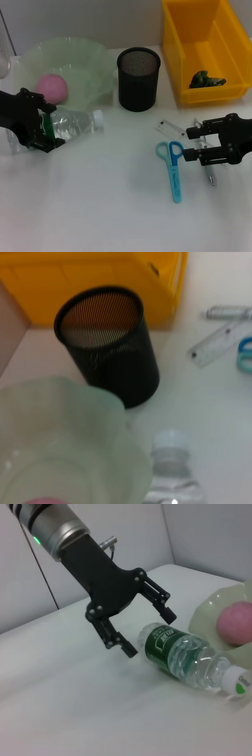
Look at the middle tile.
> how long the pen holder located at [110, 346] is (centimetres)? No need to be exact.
~13 cm
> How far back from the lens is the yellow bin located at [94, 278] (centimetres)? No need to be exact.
~36 cm
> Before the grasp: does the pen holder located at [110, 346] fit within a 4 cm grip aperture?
no
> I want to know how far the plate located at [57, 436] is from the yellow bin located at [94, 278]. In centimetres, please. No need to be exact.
~18 cm
